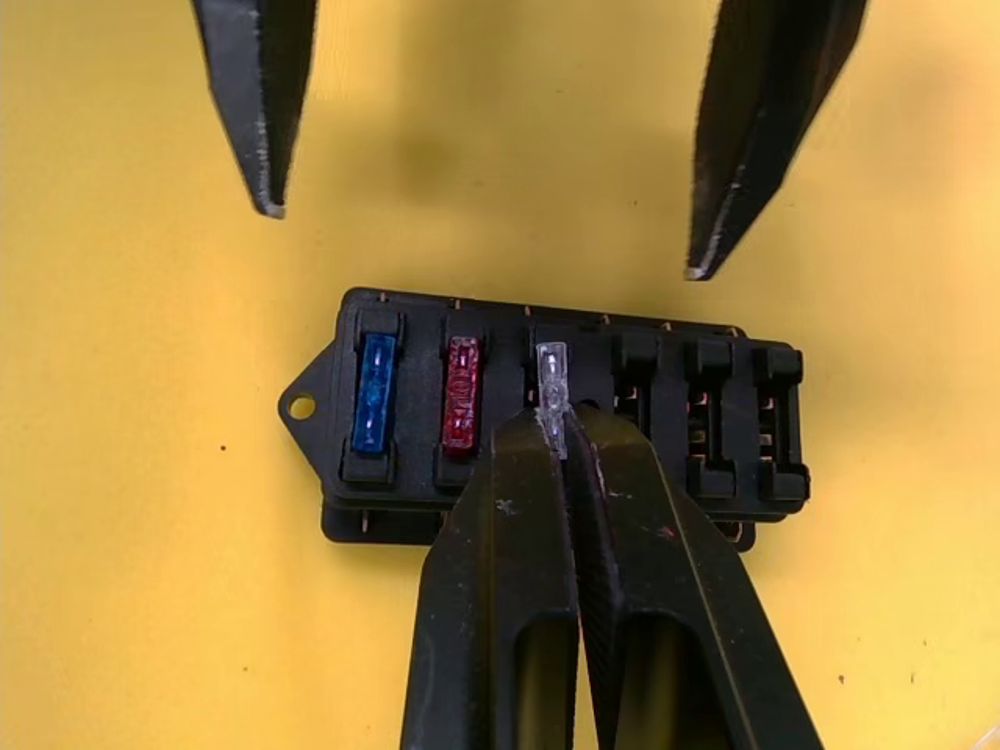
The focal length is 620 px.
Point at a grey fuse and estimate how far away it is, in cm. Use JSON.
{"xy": [550, 375], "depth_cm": 10.8}
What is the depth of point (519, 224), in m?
0.149
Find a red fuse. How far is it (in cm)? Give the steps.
Location: (461, 394)
Opposite edges: (458, 456), (464, 339)
Size in the image = sqrt((464 - 458)**2 + (456 - 339)**2) = 117 px
Real size ~ 2.2 cm
Depth = focal length * real size / size in the image = 620 * 2.2 / 117 = 11.7 cm
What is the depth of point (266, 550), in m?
0.122
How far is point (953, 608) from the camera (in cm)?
15.0
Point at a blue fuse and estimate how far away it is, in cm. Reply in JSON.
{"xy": [371, 394], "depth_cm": 11.2}
